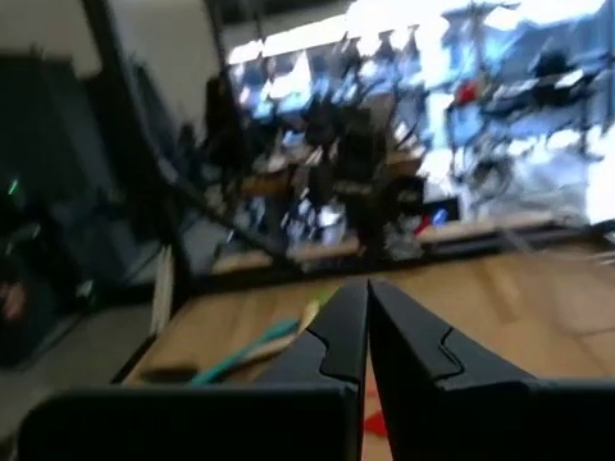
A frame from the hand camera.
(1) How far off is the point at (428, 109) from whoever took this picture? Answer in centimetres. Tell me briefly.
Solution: From where the picture was taken, the point at (428, 109) is about 409.1 centimetres away.
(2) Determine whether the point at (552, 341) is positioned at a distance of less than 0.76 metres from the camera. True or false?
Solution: True.
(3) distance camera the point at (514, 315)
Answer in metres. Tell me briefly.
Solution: The distance from the camera to the point at (514, 315) is 0.533 metres.
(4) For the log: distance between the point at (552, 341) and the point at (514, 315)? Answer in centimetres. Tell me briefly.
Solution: Straight-line distance, the point at (552, 341) to the point at (514, 315): 6.8 centimetres.
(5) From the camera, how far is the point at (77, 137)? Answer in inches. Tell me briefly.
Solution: The distance from the camera to the point at (77, 137) is 117.7 inches.
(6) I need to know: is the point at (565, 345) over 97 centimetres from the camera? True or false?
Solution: False.
